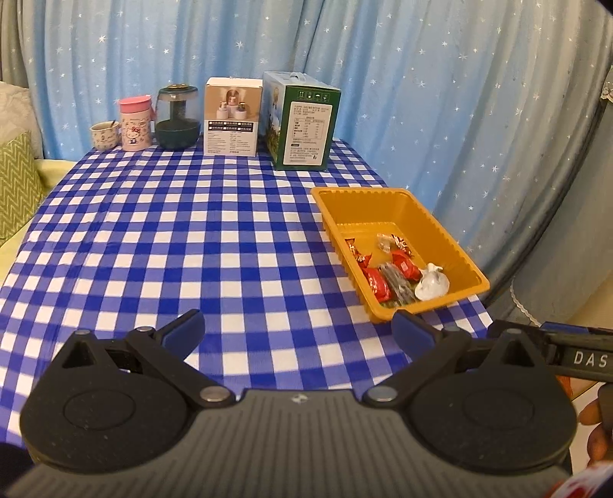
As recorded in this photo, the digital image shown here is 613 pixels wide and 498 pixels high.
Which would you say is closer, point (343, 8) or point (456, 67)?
point (343, 8)

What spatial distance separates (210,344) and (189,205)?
0.284 m

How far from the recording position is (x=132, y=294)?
337mm

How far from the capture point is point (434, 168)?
1.016m

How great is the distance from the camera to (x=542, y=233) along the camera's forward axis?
0.959 m

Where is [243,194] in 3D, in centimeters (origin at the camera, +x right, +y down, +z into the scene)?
(-10.9, -9.5, 55.3)

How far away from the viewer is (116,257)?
37.7cm

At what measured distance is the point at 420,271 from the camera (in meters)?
0.427

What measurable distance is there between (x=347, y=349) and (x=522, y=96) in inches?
42.46

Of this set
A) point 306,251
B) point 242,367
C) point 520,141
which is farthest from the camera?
point 520,141

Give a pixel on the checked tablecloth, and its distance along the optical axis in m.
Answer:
(192, 238), 0.439 m

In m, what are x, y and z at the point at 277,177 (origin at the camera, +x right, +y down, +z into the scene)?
(-0.046, -0.142, 0.619)

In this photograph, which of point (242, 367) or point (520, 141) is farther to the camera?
point (520, 141)

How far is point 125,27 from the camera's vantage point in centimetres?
65.4

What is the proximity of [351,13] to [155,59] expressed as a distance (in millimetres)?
665

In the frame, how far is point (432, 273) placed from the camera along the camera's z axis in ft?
1.324

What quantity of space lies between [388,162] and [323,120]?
48.8 cm

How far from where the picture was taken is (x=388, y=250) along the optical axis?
47.5 cm
